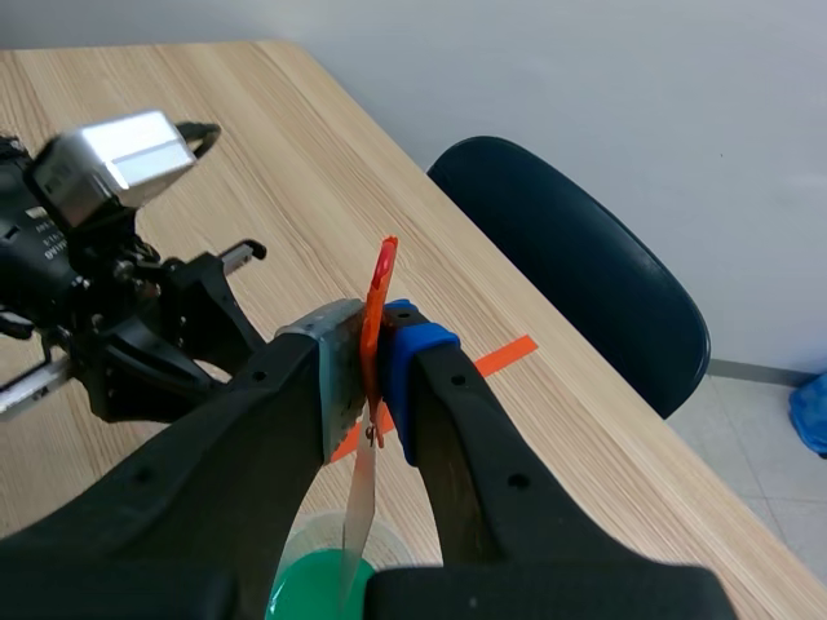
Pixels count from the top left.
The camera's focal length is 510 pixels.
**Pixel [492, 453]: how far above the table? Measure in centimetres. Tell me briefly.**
Relative to the table, the height of pixel [492, 453] is 34.1 cm.

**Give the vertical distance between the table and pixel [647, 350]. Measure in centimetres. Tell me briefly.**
Relative to the table, the height of pixel [647, 350] is 2.0 cm.

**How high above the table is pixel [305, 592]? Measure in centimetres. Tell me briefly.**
Relative to the table, the height of pixel [305, 592] is 2.8 cm.

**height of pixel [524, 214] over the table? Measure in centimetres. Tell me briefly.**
Relative to the table, the height of pixel [524, 214] is 2.9 cm.

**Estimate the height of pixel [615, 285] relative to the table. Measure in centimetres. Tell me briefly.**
Relative to the table, the height of pixel [615, 285] is 3.8 cm.

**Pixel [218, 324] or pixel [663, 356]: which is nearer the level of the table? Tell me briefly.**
The one that's lower is pixel [663, 356].

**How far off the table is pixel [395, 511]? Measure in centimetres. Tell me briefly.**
Pixel [395, 511] is 0.0 cm above the table.

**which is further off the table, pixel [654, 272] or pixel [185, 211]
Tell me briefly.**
The one that's higher is pixel [654, 272].

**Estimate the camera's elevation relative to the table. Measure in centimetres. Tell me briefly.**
The camera is 40.3 cm above the table.

